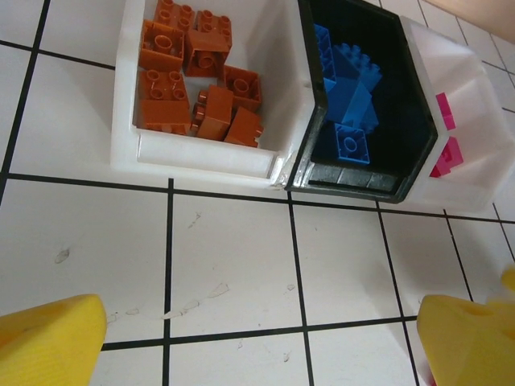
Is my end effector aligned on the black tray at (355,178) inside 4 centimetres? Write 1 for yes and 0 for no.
0
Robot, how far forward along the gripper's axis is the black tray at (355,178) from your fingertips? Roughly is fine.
17 centimetres.
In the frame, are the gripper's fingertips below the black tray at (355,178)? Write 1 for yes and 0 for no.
1.
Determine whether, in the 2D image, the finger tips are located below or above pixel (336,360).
Above.
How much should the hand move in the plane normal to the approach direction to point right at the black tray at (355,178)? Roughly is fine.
8 centimetres to the right / 3 centimetres down.
